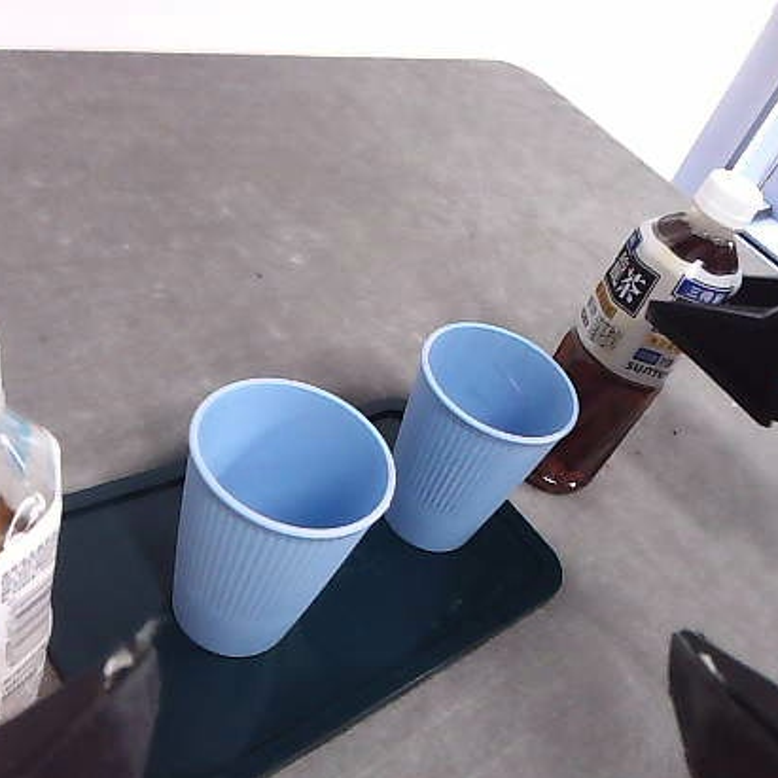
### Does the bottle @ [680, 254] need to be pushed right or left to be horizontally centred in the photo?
left

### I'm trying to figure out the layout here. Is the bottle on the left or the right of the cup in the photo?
right

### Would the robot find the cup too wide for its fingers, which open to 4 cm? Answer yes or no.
Yes

